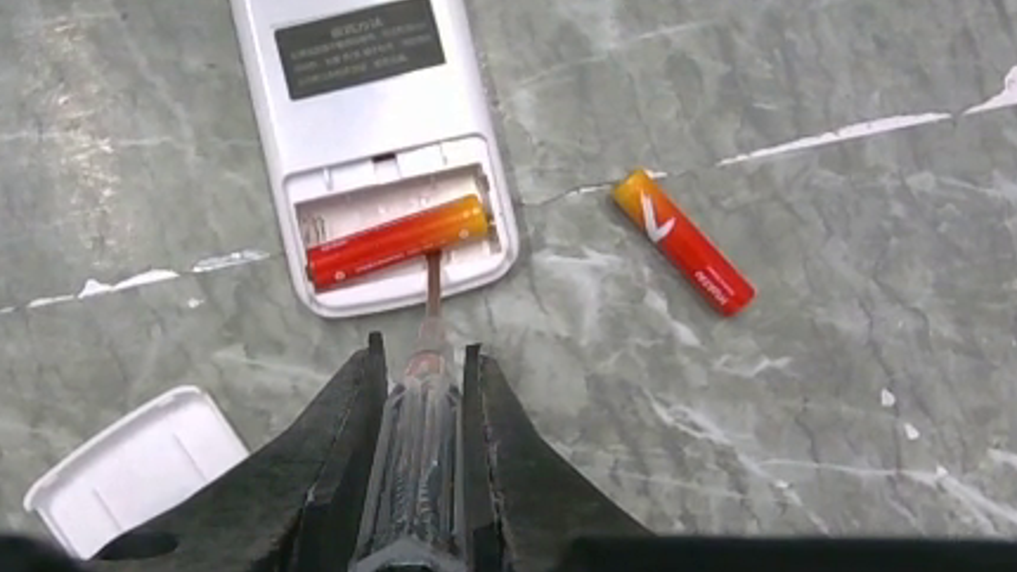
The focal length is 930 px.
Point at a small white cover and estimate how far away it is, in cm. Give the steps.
Position in the image: (173, 445)
Edges: (50, 528), (221, 414)
Span in the image = √((221 - 50)² + (528 - 414)²) = 206 px
Actual span ≈ 4.9 cm
Depth = focal length × actual span / span in the image = 930 × 4.9 / 206 = 22.1 cm
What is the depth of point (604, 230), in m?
0.236
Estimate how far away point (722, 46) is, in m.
0.240
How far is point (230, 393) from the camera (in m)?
0.228
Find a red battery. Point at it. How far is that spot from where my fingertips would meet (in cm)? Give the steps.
Where the fingertips would meet: at (423, 379), depth ≈ 14.9 cm
Red battery: at (436, 228), depth ≈ 21.5 cm
Ahead = object depth - fingertip depth = 21.5 - 14.9 = 6.6 cm
Right of the fingertips ≈ 0.1 cm
Down from the fingertips ≈ -2.7 cm
Straight-line distance = √(ahead² + right² + down²) = √(6.6² + 0.1² + (-2.7)²) = 7.1 cm
